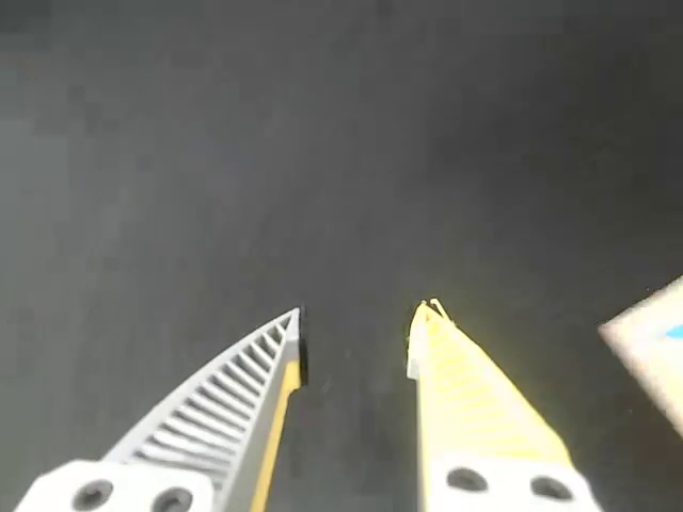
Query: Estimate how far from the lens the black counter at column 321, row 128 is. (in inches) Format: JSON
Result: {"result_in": 9.0}
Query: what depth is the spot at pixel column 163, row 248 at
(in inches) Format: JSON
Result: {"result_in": 9.9}
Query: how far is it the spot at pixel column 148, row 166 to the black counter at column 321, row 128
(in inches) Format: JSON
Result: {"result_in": 3.8}
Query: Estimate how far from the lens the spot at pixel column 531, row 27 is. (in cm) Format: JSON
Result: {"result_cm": 20.2}
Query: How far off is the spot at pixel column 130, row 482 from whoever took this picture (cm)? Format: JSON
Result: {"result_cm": 7.1}
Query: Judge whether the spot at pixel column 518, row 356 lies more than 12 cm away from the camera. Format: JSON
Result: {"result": true}
